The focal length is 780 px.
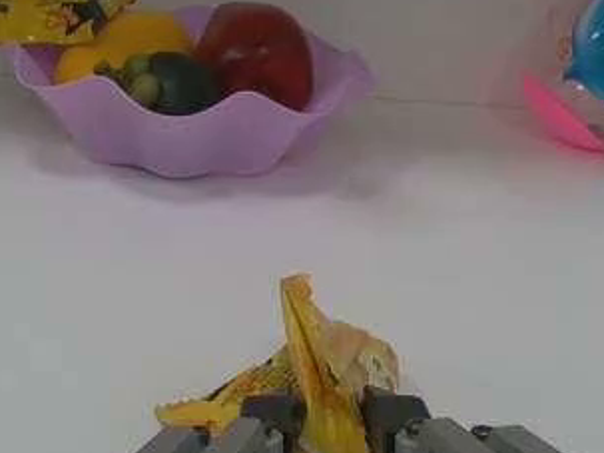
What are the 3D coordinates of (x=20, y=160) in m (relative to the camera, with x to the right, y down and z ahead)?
(-0.153, -0.036, 0.423)

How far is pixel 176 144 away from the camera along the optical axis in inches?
15.47

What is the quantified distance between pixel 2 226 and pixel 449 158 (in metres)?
0.284

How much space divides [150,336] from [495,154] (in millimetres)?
313

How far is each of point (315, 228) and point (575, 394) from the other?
15.2 centimetres

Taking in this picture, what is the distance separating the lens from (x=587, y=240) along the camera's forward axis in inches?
16.58

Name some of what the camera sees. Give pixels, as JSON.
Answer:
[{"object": "crumpled yellow wrapper", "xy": [325, 350]}]

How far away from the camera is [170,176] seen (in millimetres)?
417

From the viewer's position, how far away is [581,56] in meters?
0.524

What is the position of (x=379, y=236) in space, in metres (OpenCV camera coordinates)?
(0.039, 0.005, 0.392)

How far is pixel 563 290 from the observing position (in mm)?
367

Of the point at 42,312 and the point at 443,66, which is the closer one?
the point at 42,312

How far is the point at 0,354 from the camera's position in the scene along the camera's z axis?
0.272 metres

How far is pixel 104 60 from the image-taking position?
439mm

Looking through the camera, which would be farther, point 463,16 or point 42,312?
point 463,16

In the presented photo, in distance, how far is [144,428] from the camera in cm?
24.9

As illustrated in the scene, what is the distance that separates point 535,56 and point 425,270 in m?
0.312

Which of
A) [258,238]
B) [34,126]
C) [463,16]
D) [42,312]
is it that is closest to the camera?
[42,312]
